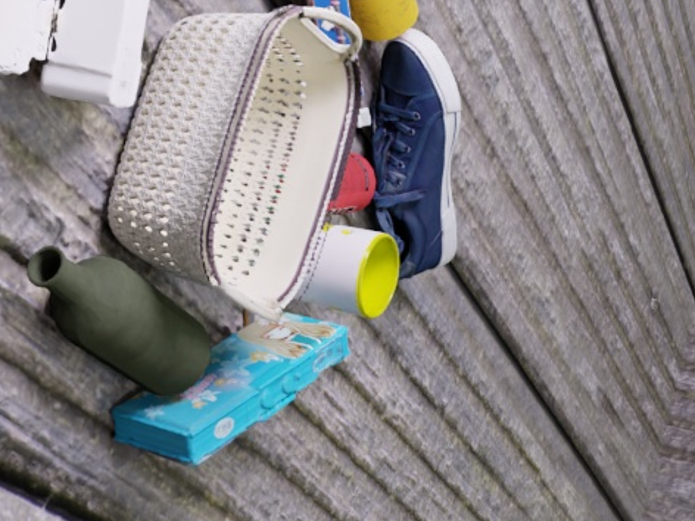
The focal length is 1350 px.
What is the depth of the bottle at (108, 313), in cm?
105.1
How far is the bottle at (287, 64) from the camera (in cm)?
127.6
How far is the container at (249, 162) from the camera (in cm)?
111.4
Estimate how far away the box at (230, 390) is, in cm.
118.1
